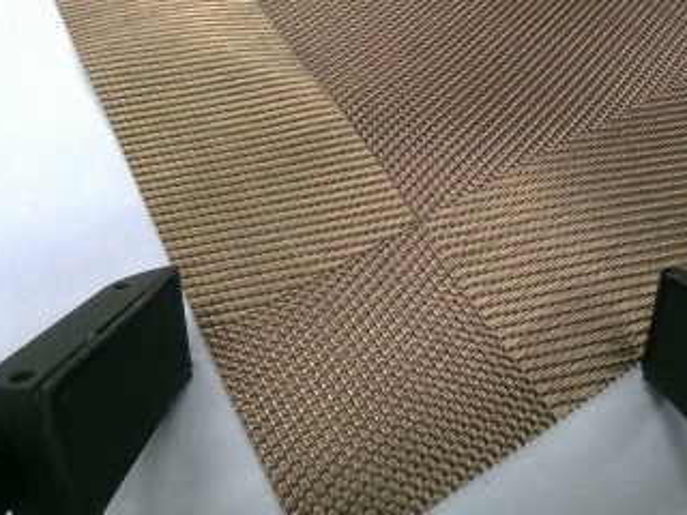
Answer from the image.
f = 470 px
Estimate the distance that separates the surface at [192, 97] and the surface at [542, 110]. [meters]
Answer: Roughly 0.092 meters.
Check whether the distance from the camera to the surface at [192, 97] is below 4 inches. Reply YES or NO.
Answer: NO.
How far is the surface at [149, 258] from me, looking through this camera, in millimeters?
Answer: Roughly 106 millimeters.
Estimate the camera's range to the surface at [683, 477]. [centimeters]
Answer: Roughly 8.1 centimeters.
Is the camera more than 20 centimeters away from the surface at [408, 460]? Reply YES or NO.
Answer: NO.
